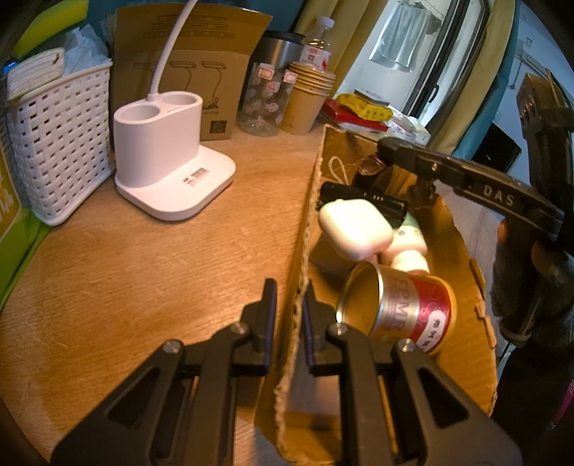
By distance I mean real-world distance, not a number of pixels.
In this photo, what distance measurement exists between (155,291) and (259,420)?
0.100 metres

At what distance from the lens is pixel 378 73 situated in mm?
1504

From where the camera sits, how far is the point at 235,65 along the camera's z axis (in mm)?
194

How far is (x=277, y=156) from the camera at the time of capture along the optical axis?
272 mm

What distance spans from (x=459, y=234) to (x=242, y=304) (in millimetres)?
173

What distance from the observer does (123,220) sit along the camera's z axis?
0.143 m

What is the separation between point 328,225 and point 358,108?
404mm

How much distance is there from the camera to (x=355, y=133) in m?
0.219

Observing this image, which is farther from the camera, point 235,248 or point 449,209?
point 449,209

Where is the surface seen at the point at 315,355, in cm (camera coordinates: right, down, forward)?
(1.1, 4.4, 6.8)

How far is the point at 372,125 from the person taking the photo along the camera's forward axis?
0.444 m

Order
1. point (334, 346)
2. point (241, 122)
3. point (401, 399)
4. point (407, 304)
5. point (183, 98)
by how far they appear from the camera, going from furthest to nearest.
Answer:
point (241, 122)
point (183, 98)
point (407, 304)
point (334, 346)
point (401, 399)

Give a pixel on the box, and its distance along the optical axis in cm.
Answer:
(462, 258), 12.5 cm

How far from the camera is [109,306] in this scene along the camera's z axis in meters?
0.100

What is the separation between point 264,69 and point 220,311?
278mm

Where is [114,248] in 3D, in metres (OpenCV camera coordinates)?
(-0.126, 0.012, 0.126)

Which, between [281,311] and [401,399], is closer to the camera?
[401,399]

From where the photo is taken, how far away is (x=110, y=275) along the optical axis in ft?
0.370
